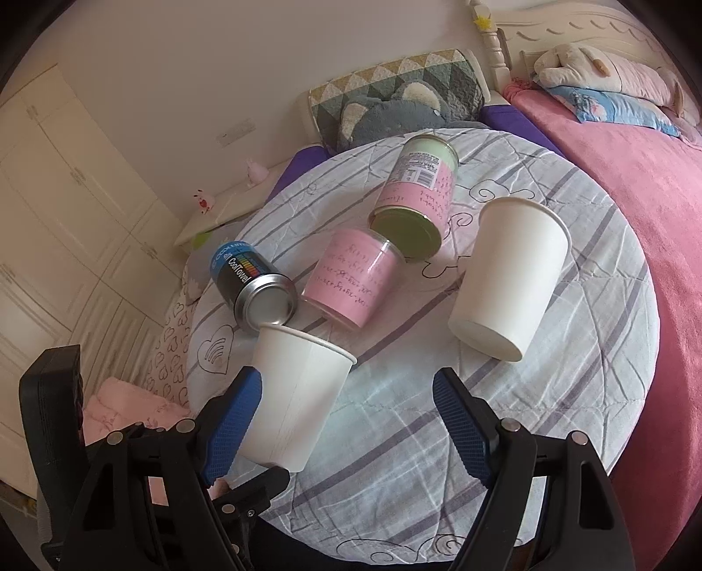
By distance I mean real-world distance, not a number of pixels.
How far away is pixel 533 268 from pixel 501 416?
0.091 meters

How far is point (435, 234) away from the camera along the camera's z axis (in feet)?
0.674

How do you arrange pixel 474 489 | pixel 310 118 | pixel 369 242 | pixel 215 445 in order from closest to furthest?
pixel 215 445, pixel 474 489, pixel 369 242, pixel 310 118

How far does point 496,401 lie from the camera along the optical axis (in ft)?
0.472

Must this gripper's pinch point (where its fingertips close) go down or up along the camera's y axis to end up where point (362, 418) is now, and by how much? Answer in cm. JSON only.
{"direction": "down", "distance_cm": 4.6}

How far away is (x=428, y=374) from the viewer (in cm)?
17.7

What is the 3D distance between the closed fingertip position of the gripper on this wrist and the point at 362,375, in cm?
7.3

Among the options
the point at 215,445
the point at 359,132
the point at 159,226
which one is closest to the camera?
the point at 215,445

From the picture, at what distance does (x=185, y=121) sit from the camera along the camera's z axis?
1114 mm

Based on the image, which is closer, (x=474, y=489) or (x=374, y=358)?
(x=474, y=489)

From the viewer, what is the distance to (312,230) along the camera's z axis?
0.341m

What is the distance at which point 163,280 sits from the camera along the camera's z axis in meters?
1.664

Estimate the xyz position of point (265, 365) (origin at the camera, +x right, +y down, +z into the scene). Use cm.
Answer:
(-4.9, 3.9, 15.7)

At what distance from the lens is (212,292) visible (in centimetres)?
36.6

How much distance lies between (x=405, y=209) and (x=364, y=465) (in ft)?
0.610

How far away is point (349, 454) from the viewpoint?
0.165m

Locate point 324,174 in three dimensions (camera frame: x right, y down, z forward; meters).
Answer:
(-0.035, -0.215, 0.424)

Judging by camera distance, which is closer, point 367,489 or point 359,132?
point 367,489

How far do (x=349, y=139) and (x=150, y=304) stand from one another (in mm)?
1663

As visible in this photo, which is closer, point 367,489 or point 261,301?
point 367,489

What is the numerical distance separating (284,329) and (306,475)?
11.1 centimetres

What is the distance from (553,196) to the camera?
20.7 cm

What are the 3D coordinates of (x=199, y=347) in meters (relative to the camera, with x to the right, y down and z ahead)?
(-0.185, 0.058, 0.304)

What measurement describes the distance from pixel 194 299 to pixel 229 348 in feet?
3.923

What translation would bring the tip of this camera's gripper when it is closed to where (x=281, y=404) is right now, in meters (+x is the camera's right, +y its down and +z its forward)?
(-0.039, 0.025, 0.021)

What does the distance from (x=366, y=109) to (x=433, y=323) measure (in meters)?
0.898

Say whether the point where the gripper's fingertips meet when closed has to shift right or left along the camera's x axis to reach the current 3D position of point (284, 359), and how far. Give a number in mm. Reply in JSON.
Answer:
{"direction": "left", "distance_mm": 37}
